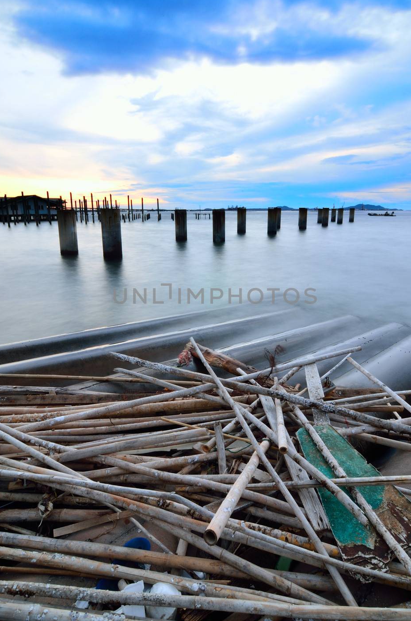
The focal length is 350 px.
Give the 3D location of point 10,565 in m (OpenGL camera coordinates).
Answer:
(-1.19, -1.56, -2.26)

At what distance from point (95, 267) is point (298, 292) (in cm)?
902

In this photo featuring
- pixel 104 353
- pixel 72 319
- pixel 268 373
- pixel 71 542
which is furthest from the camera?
pixel 72 319

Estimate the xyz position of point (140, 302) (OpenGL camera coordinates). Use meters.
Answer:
(-1.91, 0.24, -10.45)

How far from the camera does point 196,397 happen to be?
352 centimetres

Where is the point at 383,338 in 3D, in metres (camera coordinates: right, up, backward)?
(3.43, -0.53, -6.70)

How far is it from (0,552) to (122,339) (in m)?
4.72

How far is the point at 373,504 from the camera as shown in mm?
2335

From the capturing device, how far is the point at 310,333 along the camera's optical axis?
673 cm

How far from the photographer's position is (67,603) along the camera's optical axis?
76.3 inches

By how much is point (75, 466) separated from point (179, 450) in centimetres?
83

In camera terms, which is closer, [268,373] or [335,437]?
[335,437]

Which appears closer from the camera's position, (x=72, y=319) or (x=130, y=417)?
(x=130, y=417)

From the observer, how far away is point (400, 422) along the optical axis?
2.99 metres

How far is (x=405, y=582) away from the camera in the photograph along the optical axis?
6.33ft

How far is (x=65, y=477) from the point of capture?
239 cm

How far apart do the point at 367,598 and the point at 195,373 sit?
2207mm

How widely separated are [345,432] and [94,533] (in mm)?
2041

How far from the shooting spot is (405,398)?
4.54m

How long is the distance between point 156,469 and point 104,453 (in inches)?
17.4

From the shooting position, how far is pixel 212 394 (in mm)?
3815

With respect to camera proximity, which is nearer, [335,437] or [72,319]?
[335,437]

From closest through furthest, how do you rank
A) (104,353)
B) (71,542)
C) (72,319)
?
(71,542) < (104,353) < (72,319)
